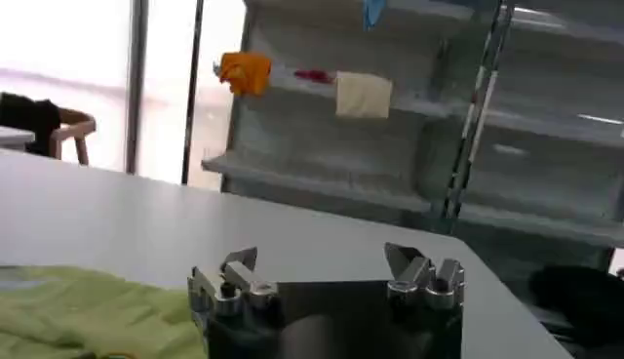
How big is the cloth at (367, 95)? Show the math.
Physical span ≈ 18.8 cm
Endpoints: (337, 94), (390, 96)
Apparent span = √((390 - 337)² + (96 - 94)²) = 53 px
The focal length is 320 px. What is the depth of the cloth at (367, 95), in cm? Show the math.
Depth = focal length · physical span / apparent span = 320 · 18.8 / 53 = 113.5 cm
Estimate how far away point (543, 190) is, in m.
1.531
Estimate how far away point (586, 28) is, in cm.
107.5
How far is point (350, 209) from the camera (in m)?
1.594
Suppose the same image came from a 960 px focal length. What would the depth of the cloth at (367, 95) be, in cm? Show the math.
Depth = focal length · physical span / apparent span = 960 · 18.8 / 53 = 340.5 cm
